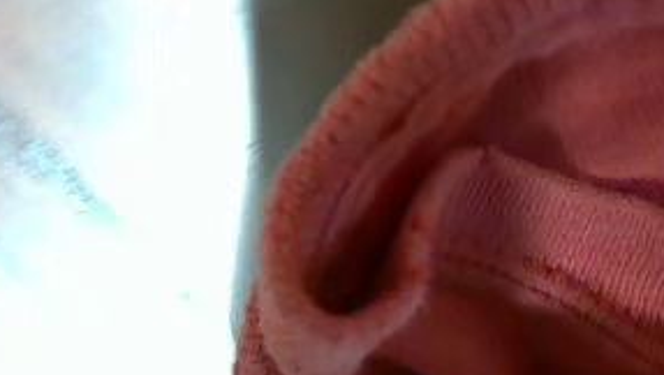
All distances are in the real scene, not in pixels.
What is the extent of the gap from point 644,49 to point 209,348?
0.235ft

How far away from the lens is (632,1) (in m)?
0.06

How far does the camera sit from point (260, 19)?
7.8 centimetres

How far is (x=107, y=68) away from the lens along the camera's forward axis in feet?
0.29

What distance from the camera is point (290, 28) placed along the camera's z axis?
77mm

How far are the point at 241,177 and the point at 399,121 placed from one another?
2.5 cm

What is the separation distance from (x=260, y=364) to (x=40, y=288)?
4.0 cm

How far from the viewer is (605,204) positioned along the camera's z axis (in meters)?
0.07

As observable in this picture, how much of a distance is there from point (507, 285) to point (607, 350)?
0.01m

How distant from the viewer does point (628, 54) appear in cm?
6.7

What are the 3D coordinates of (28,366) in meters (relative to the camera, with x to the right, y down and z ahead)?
(-0.045, 0.027, 0.124)

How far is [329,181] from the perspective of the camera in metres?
0.07

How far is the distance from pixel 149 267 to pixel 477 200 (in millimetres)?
47

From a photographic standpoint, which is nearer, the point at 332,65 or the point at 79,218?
the point at 332,65

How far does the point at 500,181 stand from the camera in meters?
0.08

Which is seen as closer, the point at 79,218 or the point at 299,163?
the point at 299,163

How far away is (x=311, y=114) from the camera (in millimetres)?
82

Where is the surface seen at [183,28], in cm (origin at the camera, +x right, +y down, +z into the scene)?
(-1.4, -1.6, 8.1)

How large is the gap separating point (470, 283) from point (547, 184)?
0.02 metres

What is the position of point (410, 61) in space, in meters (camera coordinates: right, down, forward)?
(0.007, -0.011, 0.067)

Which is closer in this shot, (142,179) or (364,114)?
(364,114)
